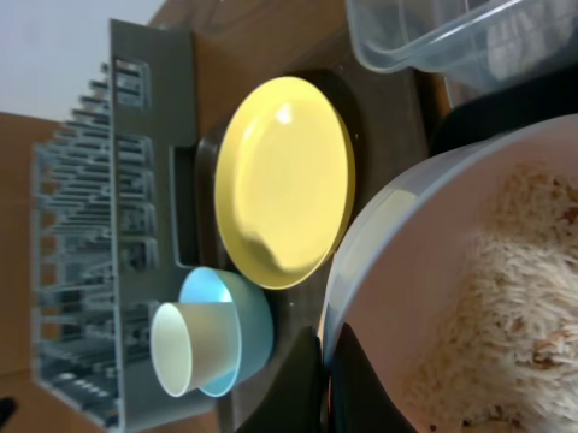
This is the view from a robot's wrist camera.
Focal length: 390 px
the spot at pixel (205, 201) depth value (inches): 19
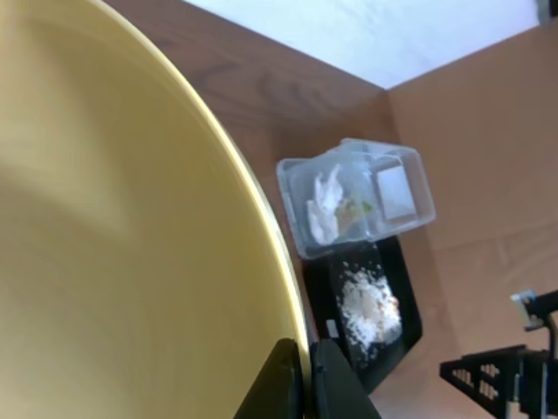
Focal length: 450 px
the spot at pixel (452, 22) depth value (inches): 31
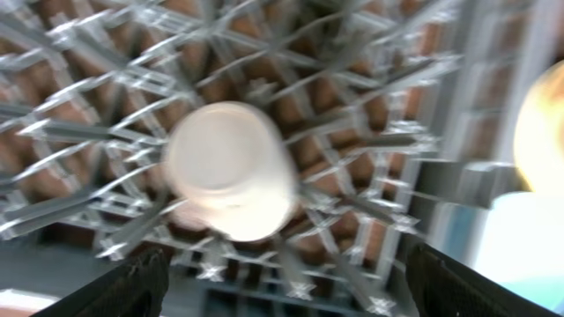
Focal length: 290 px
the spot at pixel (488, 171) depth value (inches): 8
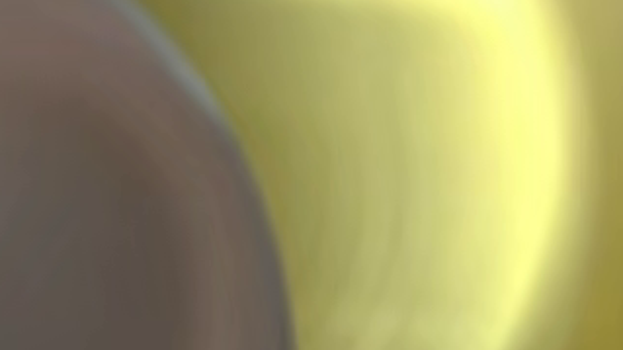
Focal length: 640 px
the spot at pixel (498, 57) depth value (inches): 5
